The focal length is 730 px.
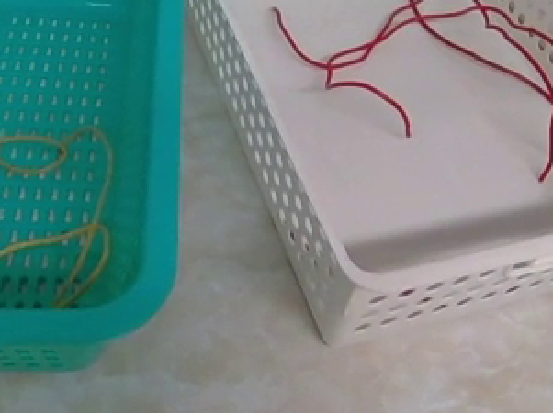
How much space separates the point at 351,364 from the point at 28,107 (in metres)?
0.25

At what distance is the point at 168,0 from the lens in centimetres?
36.4

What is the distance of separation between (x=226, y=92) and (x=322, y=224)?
0.524 feet

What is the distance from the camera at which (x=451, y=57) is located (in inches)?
20.83

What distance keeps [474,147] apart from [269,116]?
0.17 metres

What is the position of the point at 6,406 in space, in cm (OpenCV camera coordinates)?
(-12.6, 9.4, 33.3)

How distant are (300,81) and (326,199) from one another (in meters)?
0.10

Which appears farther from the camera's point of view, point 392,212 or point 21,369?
point 392,212

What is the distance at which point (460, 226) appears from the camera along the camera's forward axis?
433 millimetres

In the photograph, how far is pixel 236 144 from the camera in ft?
1.48

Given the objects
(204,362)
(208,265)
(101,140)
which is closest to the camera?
(204,362)

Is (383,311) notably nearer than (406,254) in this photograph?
Yes

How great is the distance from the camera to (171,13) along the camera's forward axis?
0.36 m

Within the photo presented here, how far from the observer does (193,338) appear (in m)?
0.37

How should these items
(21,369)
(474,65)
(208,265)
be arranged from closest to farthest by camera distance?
(21,369)
(208,265)
(474,65)

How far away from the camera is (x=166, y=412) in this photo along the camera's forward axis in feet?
1.12

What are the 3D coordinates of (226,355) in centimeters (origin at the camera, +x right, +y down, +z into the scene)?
(-2.5, 7.5, 36.4)

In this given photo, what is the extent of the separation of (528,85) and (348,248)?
21.0 centimetres

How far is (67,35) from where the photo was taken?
49.0 cm

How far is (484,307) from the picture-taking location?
1.291 feet

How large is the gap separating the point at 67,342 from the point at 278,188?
16.7 centimetres

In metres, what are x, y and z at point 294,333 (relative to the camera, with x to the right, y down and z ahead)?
(0.010, 0.066, 0.377)
